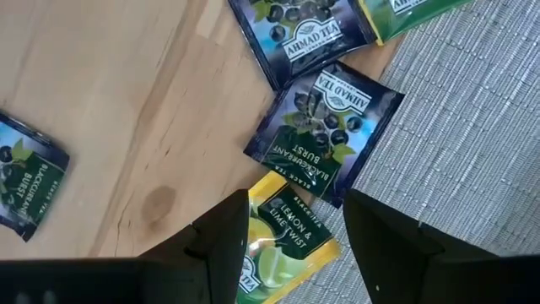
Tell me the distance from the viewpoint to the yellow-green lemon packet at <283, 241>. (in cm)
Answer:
17.2
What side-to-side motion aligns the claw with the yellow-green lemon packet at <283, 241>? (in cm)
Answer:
0.5 left
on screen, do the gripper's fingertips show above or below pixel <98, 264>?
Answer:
Above.
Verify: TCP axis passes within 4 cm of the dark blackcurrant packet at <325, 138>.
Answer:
Yep.
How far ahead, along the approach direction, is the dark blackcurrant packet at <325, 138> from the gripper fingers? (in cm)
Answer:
6.0
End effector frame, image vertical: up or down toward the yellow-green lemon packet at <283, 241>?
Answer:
down
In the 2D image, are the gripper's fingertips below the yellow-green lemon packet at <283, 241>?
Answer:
Nope.
